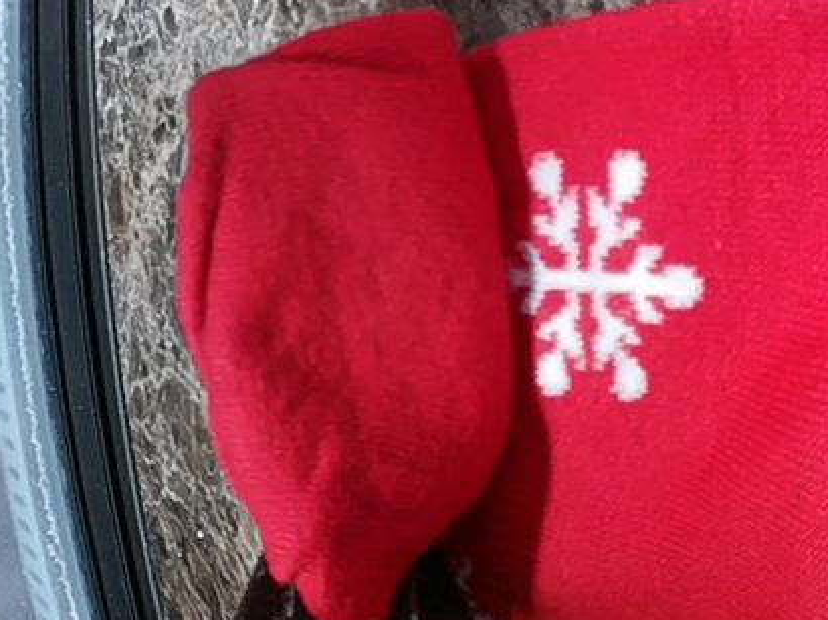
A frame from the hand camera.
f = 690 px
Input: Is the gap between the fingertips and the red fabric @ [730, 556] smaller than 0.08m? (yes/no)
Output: yes
